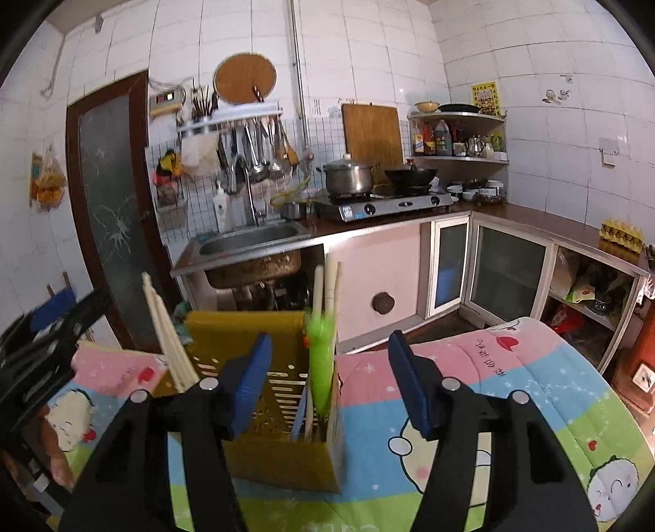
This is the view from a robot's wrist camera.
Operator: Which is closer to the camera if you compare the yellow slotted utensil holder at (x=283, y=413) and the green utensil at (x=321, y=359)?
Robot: the green utensil
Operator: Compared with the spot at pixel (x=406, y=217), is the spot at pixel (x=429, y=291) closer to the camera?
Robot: nope
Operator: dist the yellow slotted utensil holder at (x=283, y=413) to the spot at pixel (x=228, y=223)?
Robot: 1.28 metres
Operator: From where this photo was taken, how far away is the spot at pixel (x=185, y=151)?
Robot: 1.01 metres
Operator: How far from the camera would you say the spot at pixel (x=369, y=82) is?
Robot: 1.38 metres
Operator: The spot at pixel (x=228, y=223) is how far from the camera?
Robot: 1.32 metres
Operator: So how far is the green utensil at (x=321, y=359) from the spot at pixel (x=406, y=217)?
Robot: 1.10 metres
